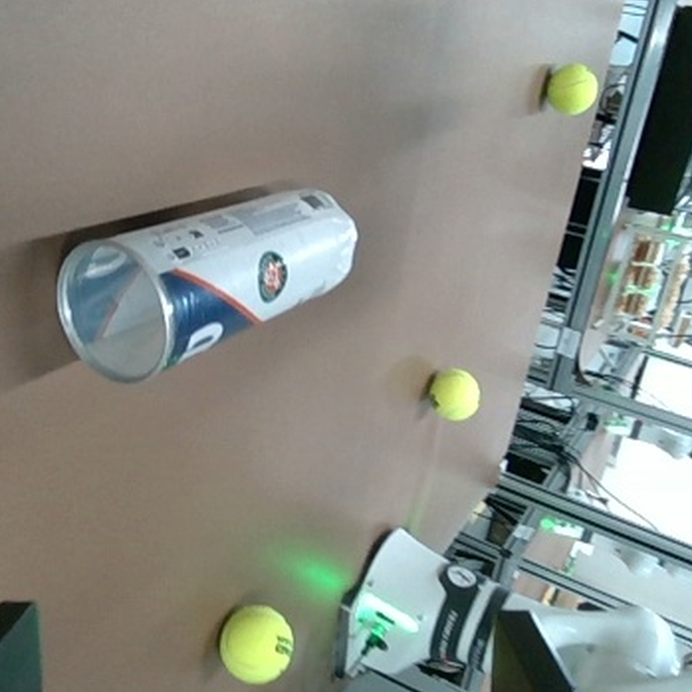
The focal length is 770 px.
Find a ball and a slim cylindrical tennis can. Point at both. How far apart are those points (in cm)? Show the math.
Ball: pixel (258, 631), depth ≈ 69.6 cm
Slim cylindrical tennis can: pixel (157, 294), depth ≈ 37.6 cm
Offset in the image plane ≈ 27.9 cm
Depth offset = 69.6 − 37.6 = 32.0 cm
Distance = √(offset in the image plane² + depth offset²) = √(27.9² + 32.0²) = 42.5 cm
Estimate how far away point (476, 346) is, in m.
1.172
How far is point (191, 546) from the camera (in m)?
0.608
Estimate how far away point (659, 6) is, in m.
1.794
